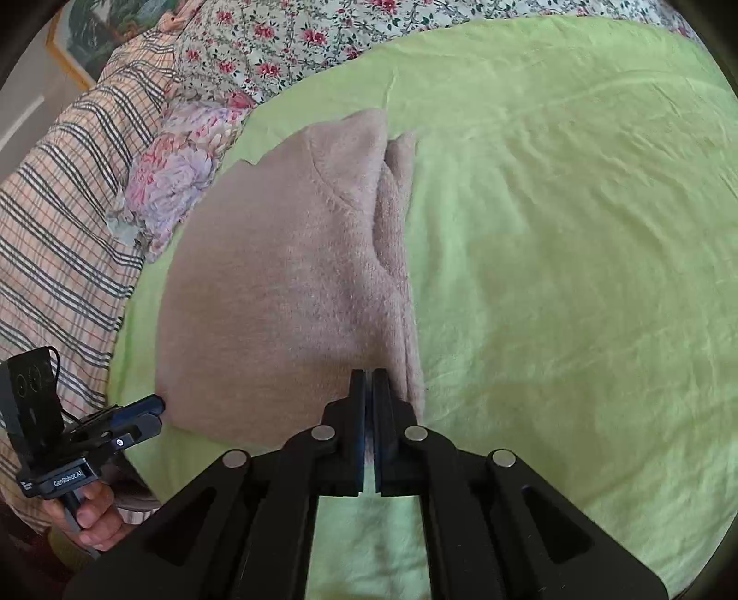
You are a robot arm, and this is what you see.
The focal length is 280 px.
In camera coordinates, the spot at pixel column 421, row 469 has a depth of 2.7 inches.
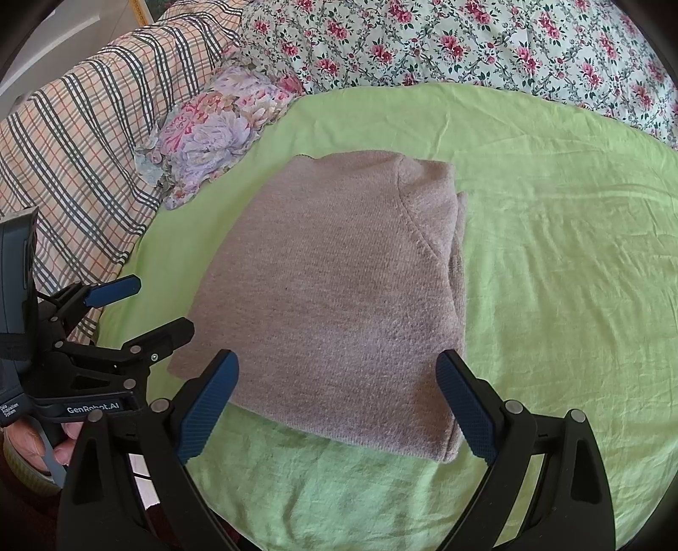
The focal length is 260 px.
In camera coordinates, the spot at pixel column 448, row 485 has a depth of 4.9 inches.
